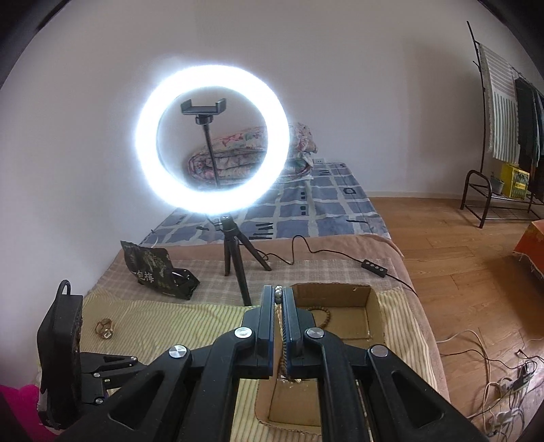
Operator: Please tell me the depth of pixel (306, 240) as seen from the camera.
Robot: Maybe 61.7 centimeters.
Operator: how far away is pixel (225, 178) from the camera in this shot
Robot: I'd estimate 116.4 centimeters.
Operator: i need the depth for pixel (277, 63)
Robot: Close to 113.9 centimeters.
